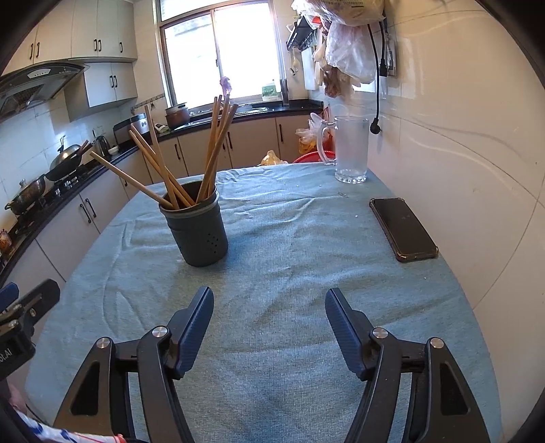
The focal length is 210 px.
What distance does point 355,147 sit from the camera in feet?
1.321

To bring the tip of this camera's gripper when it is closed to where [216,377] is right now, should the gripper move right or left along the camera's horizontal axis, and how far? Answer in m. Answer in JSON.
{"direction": "left", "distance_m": 0.052}

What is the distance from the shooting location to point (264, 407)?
14.0 cm

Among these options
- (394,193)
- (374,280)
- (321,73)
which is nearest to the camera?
(374,280)

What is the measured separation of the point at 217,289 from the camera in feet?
0.842

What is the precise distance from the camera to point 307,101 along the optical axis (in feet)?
5.137

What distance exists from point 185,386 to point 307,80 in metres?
1.839

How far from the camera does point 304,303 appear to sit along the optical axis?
0.748ft

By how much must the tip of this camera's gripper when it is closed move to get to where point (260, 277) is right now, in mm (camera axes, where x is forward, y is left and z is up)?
(137, 12, -18)

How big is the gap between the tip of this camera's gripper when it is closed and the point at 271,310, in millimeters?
108

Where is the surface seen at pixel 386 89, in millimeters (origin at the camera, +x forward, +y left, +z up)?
(447, -359, 444)

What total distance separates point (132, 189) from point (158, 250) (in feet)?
4.279

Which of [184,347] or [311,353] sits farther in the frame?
[311,353]

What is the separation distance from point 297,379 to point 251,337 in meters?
0.066

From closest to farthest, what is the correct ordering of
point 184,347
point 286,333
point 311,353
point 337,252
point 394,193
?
point 184,347, point 311,353, point 286,333, point 337,252, point 394,193

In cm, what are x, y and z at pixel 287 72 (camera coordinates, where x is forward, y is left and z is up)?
(142.9, -16.6, 144.1)

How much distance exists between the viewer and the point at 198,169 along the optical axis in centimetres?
151.1

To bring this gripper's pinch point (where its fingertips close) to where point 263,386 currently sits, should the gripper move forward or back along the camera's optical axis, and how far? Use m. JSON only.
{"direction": "forward", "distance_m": 0.028}

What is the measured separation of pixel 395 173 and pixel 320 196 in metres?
0.328

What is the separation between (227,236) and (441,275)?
343mm

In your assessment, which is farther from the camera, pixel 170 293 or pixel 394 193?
pixel 394 193

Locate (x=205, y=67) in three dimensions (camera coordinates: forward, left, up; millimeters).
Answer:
(1473, 612, 1619)

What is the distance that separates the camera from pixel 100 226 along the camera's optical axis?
3.135ft

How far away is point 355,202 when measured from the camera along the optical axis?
380 mm

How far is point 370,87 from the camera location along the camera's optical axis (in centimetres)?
52.8

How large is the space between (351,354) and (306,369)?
4.75 inches

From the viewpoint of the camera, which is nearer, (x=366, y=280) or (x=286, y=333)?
(x=286, y=333)
